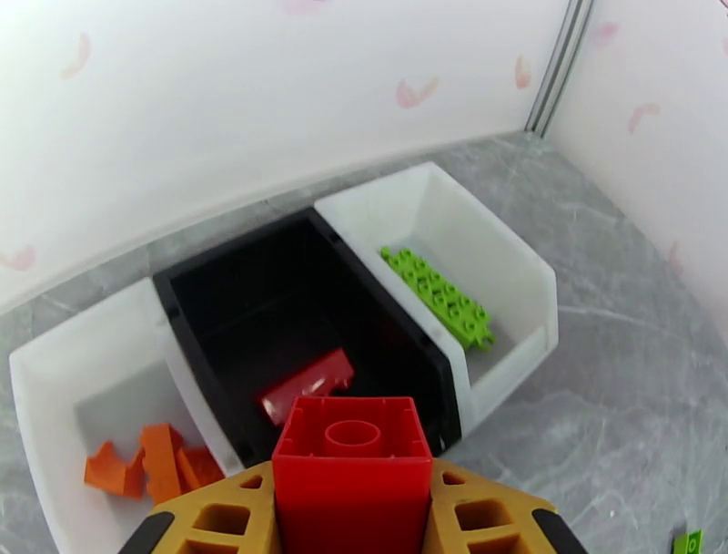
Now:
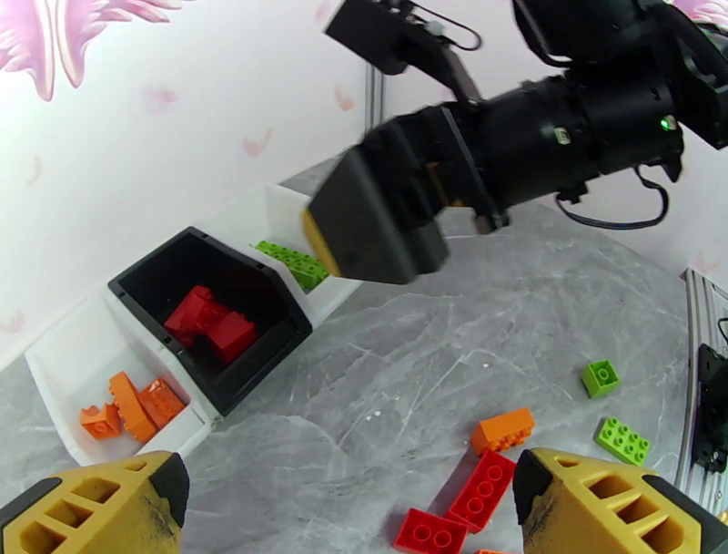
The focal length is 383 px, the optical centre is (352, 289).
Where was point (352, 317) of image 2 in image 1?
[500, 412]
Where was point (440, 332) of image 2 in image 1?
[586, 459]
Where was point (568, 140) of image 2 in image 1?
moved
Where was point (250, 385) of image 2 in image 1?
hidden
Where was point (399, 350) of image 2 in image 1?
[541, 476]
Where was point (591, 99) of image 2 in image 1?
moved
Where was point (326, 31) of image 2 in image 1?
moved
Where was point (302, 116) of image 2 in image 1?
[475, 77]
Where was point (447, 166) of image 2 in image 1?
moved
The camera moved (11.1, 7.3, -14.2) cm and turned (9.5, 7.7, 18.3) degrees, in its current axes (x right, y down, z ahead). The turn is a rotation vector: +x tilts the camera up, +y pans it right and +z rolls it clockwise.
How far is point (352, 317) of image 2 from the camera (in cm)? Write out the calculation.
Match in image 1: (500, 412)
Lens distortion: too large to triangulate
Depth ≈ 40.8 cm
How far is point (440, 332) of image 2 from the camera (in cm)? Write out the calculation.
Match in image 1: (586, 459)
Lens distortion: too large to triangulate
Depth ≈ 39.3 cm
